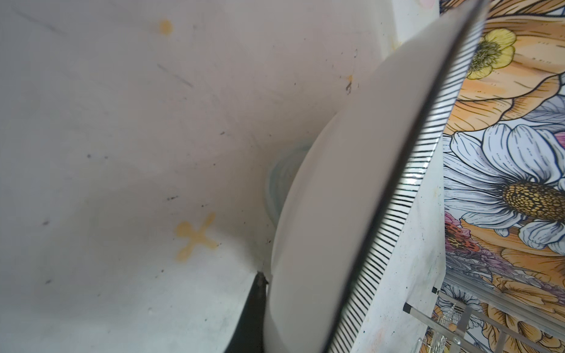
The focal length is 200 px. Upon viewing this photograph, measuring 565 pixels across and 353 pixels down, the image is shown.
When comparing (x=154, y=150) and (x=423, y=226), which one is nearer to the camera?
(x=154, y=150)

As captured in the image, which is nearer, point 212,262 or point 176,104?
point 176,104

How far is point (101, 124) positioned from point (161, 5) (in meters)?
0.044

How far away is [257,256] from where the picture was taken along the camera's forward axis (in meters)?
0.126

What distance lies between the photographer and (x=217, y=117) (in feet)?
0.299

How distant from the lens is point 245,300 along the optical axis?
12.7 cm

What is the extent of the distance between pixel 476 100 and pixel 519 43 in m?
0.079

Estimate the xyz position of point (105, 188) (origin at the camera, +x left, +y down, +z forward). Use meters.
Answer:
(0.062, 0.004, 0.070)

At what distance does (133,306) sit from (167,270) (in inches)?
0.64

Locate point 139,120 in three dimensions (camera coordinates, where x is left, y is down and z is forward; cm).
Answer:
(5.2, -1.9, 7.2)

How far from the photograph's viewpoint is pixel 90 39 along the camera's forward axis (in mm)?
59

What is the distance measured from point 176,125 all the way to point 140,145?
0.047 ft

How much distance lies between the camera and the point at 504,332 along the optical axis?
0.539 m

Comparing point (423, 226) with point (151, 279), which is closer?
point (151, 279)

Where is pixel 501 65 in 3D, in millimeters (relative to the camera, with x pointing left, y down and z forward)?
(-269, -127, 255)

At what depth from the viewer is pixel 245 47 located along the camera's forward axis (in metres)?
0.093

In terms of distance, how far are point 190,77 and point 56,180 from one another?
0.054 metres

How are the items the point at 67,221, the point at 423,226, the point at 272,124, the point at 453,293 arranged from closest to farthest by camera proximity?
the point at 67,221, the point at 272,124, the point at 423,226, the point at 453,293

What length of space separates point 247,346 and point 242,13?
4.61 inches

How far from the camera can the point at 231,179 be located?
0.337ft

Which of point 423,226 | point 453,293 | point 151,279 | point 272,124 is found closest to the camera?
point 151,279

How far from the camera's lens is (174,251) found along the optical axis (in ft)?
0.299

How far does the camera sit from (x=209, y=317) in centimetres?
11.2
